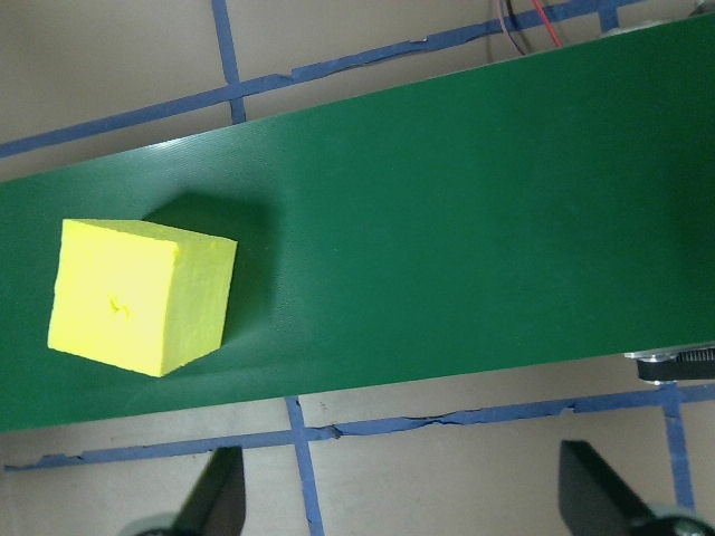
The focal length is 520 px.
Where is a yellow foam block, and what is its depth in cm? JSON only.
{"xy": [142, 285], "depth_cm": 22.2}
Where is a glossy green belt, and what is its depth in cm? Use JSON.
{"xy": [503, 214], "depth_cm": 25.7}
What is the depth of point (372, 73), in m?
0.332
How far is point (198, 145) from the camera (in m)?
0.284
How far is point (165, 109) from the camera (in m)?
0.360
